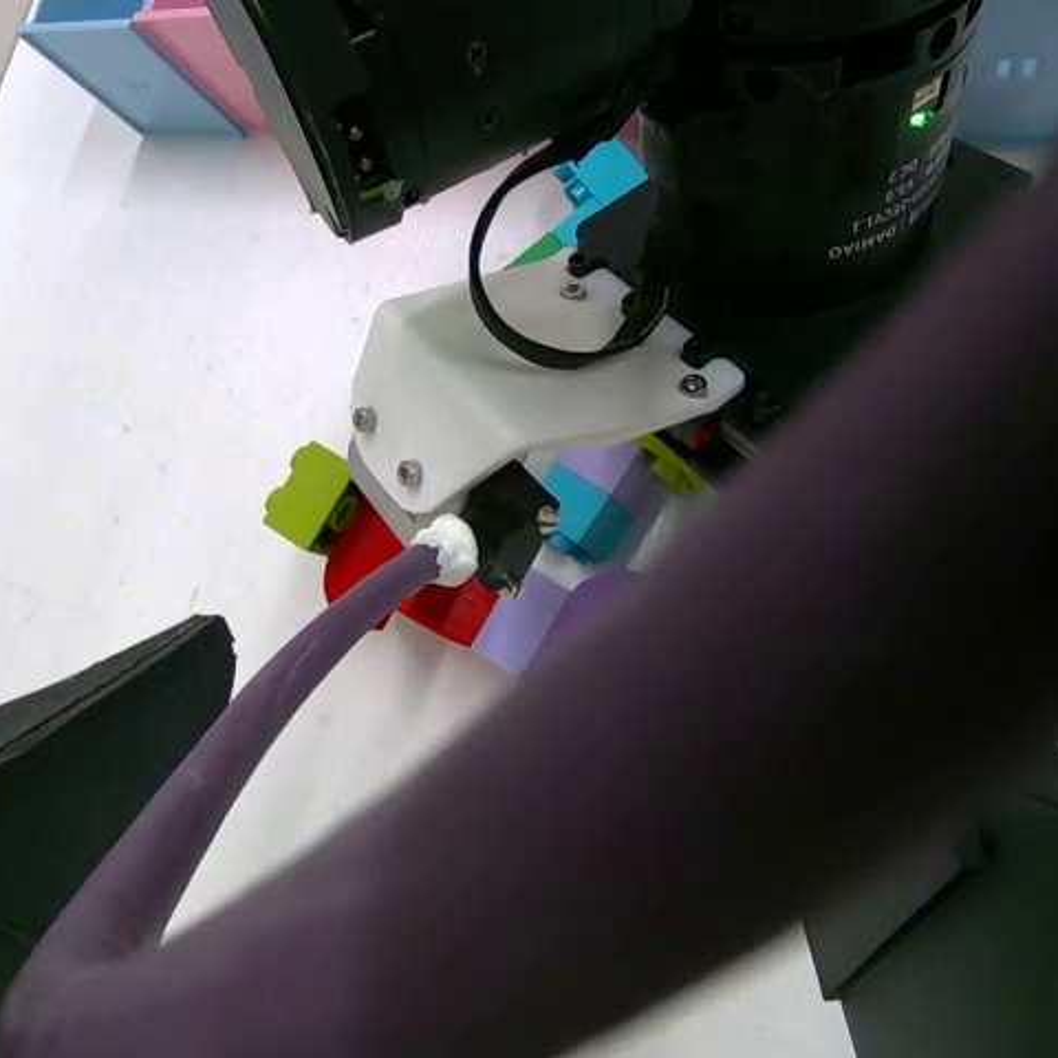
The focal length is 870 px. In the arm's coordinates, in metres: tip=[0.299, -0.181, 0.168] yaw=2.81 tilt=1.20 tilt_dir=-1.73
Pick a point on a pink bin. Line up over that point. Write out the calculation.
Pink bin: at (214, 67)
Going straight down, the gripper lands at: (681, 707)
Gap right in the image ~ -0.177 m
Gap up in the image ~ 0.278 m
Image right, in the arm's axes = (cos(yaw), sin(yaw)) = (cos(2.81), sin(2.81)) = (-0.946, 0.326)
Image up, in the arm's axes = (-sin(yaw), cos(yaw)) = (-0.326, -0.946)
Move = gap right * image right + gap up * image up = -0.177 * (-0.946, 0.326) + 0.278 * (-0.326, -0.946) = (0.077, -0.321) m
Goal = tip + move = (0.299, -0.181) + (0.077, -0.321) = (0.376, -0.502) m
Length of the move = sqrt(0.077**2 + (-0.321)**2) = 0.330 m
Lined up already (within 0.02 m)? 0.330 >= 0.02, so no
